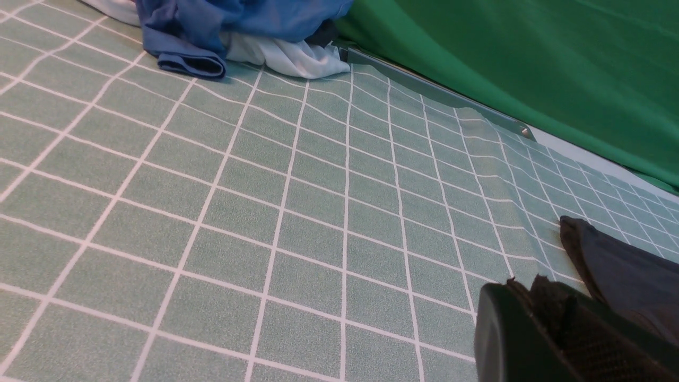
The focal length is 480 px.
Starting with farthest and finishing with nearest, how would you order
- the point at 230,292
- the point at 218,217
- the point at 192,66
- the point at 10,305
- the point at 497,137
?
the point at 497,137 → the point at 192,66 → the point at 218,217 → the point at 230,292 → the point at 10,305

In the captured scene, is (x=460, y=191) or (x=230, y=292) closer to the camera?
(x=230, y=292)

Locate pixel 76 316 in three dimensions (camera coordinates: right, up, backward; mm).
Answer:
(-122, -55, -222)

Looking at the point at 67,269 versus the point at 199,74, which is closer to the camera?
the point at 67,269

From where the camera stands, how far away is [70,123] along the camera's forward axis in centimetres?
31.6

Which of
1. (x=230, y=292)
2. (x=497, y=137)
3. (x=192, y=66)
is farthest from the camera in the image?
(x=497, y=137)

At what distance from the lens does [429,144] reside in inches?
20.34

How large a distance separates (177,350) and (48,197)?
0.383 feet

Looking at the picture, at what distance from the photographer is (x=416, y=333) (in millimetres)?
297

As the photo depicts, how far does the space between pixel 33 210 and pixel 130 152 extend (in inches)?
3.03

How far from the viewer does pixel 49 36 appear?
0.383m

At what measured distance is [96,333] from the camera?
8.65 inches

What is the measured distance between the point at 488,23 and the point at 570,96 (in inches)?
6.04

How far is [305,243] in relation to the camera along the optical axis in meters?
0.319

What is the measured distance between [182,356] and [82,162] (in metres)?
0.144

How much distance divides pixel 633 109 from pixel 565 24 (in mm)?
156

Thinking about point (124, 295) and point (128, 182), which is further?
point (128, 182)

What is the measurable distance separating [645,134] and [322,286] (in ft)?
1.894

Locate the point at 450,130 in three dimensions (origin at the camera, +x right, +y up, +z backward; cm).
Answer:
(12.9, 7.9, -56.5)

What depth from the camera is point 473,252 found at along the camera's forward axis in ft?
1.278

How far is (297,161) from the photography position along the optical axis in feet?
1.278

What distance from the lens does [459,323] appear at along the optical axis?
0.320 meters

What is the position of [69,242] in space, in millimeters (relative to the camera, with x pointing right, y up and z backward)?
(-141, -23, -250)
